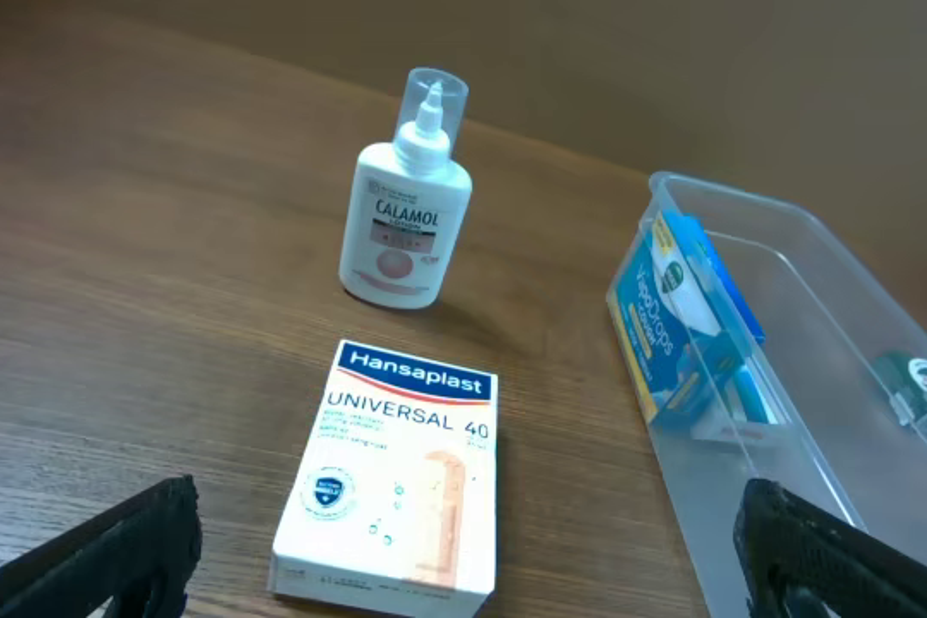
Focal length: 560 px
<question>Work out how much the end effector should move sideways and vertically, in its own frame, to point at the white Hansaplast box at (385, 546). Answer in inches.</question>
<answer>1.2 inches left / 3.7 inches down</answer>
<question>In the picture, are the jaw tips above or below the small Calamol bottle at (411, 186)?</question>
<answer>below</answer>
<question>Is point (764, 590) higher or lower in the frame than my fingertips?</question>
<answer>lower</answer>
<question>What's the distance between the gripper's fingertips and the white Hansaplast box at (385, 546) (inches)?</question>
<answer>approx. 4.9 inches</answer>
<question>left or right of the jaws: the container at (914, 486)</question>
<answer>right</answer>
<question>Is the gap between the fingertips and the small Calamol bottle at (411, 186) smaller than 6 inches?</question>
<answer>no</answer>
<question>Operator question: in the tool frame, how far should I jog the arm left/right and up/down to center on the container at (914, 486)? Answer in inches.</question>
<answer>9.1 inches right / 5.4 inches down</answer>
